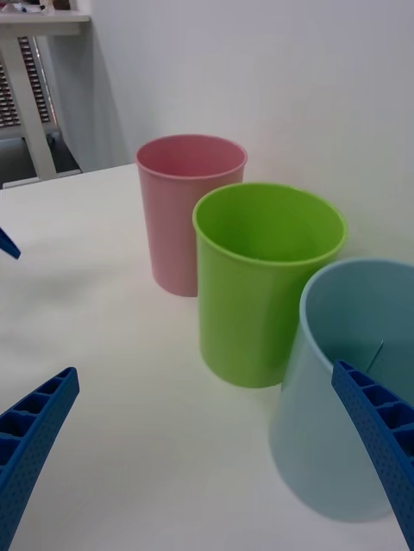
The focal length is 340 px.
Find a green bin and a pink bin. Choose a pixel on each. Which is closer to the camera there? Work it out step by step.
Green bin: pixel (263, 284), depth ≈ 33.4 cm
Pink bin: pixel (185, 211), depth ≈ 46.2 cm
Compare the depths: 33.4 < 46.2
Closer: green bin
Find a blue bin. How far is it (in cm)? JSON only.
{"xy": [323, 422], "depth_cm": 26.9}
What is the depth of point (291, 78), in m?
0.495
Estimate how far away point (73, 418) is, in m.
0.428
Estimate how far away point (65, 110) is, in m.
2.553
